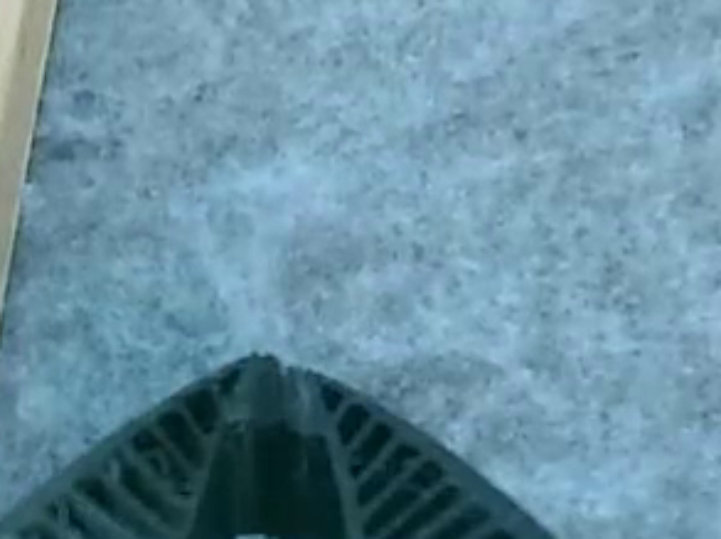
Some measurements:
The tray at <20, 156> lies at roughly 16.7 cm from the camera.
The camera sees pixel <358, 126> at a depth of 16.0 cm.
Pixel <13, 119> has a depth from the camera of 16.5 cm.
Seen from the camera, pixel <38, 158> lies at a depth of 17.0 cm.
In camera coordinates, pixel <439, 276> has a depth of 15.3 cm.
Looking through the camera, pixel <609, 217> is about 15.0 cm away.
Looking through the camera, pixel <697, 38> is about 15.2 cm away.
